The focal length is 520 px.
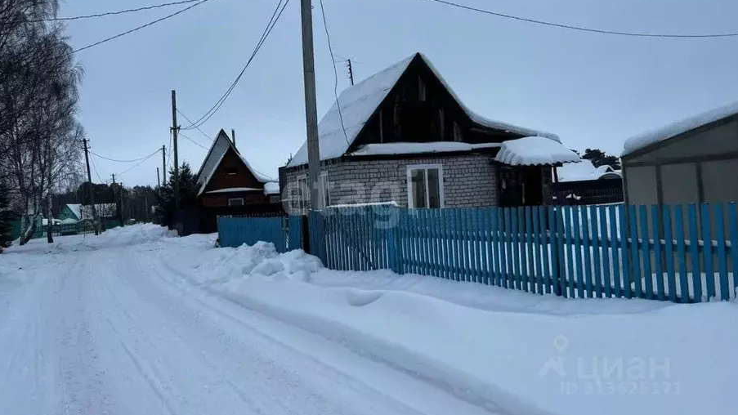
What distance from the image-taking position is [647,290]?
5.71m

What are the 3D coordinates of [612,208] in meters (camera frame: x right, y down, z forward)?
(2.75, 0.01, 6.02)

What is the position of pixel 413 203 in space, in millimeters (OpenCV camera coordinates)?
(1331, -113, 15644)

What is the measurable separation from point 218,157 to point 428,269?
3516cm

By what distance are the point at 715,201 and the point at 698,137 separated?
1.03 meters

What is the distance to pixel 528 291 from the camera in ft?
22.8

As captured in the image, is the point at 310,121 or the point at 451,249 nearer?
the point at 451,249

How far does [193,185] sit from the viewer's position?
3829cm

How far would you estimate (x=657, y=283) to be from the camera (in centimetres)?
561

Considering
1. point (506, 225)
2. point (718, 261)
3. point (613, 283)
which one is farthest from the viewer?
point (506, 225)

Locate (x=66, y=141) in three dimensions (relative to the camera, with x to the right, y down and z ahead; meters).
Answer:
(-17.32, -3.77, 29.26)

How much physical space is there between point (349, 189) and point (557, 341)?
11.0 metres

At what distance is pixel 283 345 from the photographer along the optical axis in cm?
599

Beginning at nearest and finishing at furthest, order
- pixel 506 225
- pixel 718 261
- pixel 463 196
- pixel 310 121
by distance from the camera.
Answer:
pixel 718 261 → pixel 506 225 → pixel 310 121 → pixel 463 196

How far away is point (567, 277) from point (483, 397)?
2898mm

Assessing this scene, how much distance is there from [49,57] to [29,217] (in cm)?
1200

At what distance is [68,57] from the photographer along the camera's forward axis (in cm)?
2248

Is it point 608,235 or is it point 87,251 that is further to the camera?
point 87,251

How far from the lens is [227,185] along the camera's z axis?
34.9 metres

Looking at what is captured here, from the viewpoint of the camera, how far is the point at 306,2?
10.5 meters

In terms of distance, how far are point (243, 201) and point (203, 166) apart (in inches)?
395

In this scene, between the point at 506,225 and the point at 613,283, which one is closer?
the point at 613,283

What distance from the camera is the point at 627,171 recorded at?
9529 millimetres
